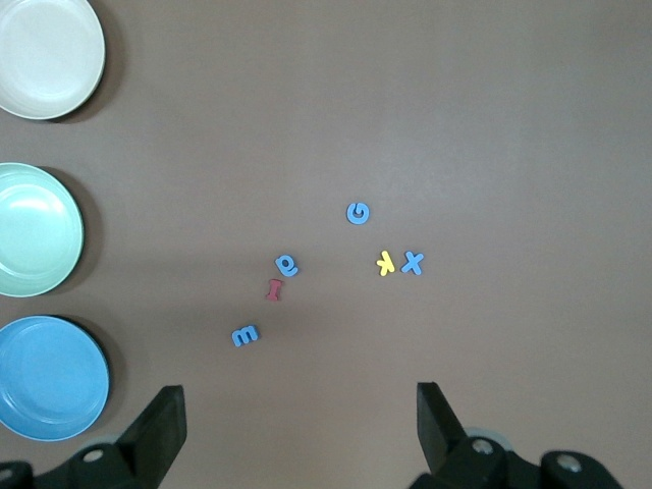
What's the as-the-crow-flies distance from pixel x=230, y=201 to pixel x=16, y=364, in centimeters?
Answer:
I'd say 42.6 centimeters.
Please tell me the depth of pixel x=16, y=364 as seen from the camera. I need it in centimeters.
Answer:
I'd say 61.1 centimeters.
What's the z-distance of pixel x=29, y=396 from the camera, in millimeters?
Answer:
The camera is 616 millimeters from pixel x=29, y=396.
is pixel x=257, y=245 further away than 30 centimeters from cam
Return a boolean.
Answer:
True
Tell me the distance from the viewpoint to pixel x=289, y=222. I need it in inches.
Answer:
Pixel x=289, y=222 sits about 22.9 inches away.
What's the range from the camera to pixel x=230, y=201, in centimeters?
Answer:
Estimated at 58.3 centimeters.
